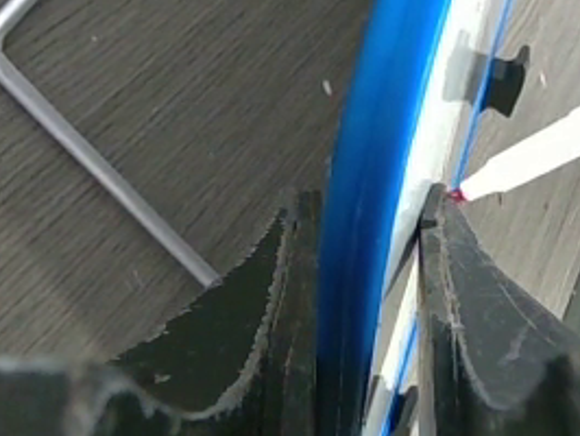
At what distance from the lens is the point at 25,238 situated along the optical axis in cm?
20.3

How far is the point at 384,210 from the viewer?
0.11 metres

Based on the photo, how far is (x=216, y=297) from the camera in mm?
100

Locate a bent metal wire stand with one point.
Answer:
(92, 160)

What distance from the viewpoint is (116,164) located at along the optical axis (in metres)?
0.22

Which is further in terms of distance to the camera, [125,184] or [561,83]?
[561,83]

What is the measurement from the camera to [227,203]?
25.2cm

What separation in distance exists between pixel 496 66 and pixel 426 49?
0.23m

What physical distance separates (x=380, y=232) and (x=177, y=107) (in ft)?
0.47

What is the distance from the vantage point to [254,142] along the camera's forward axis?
0.857ft

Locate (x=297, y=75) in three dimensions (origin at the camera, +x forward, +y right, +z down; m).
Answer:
(0.280, 0.003, -0.047)

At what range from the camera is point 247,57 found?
10.31 inches

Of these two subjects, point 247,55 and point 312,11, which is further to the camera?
point 312,11

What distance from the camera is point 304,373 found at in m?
0.09

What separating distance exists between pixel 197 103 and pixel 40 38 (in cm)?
5.1

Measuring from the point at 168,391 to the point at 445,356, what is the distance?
0.03 m

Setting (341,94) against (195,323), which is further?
(341,94)

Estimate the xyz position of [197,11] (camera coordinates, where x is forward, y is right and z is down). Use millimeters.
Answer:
(247, -27, -60)
